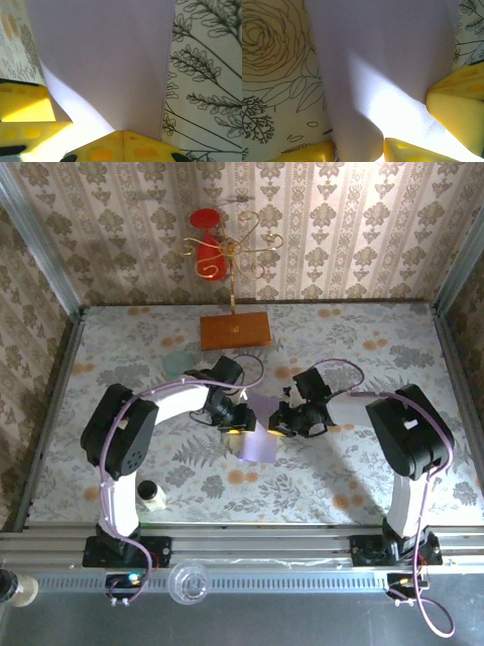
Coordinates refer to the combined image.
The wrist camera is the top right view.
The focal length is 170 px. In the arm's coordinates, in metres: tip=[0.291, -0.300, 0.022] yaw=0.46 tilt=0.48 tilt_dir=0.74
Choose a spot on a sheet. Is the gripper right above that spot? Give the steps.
Sheet: pixel (388, 45)
Going straight down, the gripper lands at: (355, 142)
Error right in the picture ≈ 0.019 m
Error up in the picture ≈ 0.053 m
Picture right, in the arm's axes = (cos(yaw), sin(yaw)) = (cos(0.46), sin(0.46)) = (0.896, 0.444)
Picture up, in the arm's axes = (-sin(yaw), cos(yaw)) = (-0.444, 0.896)
Move = error right · picture right + error up · picture up = 0.019 · (0.896, 0.444) + 0.053 · (-0.444, 0.896) = (-0.007, 0.056) m
Target = tip + move = (0.291, -0.300) + (-0.007, 0.056) = (0.284, -0.244) m
Distance to move = √((-0.007)² + 0.056²) = 0.056 m
Lined up (within 0.02 m)? 0.056 ≥ 0.02, so no
